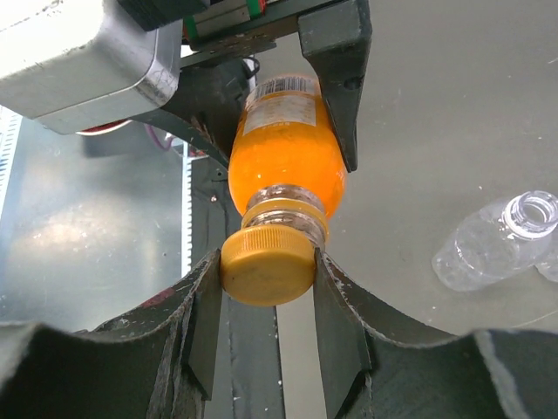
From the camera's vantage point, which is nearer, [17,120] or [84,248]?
[84,248]

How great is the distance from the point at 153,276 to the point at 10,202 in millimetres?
325

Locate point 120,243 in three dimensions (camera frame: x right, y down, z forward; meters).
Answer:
(-0.241, 0.048, 0.517)

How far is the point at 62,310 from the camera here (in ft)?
1.64

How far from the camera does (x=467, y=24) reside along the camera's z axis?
1.747 feet

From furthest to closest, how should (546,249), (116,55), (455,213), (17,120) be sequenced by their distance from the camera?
(17,120) → (455,213) → (546,249) → (116,55)

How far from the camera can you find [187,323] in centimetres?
7.5

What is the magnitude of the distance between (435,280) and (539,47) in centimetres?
38.3

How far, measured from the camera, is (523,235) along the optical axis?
0.776 ft

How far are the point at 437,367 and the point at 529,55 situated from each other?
621mm

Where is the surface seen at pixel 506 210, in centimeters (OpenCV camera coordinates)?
(16.4, -0.1, 24.4)

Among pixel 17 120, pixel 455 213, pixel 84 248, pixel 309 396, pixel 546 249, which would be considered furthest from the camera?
pixel 17 120

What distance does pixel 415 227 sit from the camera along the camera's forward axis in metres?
0.44

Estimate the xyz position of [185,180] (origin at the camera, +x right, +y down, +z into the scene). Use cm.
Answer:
(-14.6, -5.0, 53.4)

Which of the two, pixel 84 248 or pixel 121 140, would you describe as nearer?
pixel 84 248

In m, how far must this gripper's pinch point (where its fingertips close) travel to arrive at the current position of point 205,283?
0.05

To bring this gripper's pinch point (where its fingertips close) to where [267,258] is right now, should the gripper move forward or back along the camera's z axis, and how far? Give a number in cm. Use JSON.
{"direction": "back", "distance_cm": 2.2}

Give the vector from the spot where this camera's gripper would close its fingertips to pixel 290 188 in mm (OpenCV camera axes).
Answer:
(9, -31, 3)

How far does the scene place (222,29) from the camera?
110mm

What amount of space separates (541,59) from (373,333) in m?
0.60

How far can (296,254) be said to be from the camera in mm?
128

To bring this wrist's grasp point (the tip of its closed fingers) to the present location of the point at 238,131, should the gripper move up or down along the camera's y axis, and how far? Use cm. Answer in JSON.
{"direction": "up", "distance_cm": 6.5}

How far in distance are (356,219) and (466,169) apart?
16.1 centimetres

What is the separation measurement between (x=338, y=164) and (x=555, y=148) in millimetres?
432

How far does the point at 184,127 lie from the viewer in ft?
0.55

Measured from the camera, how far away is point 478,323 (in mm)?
391
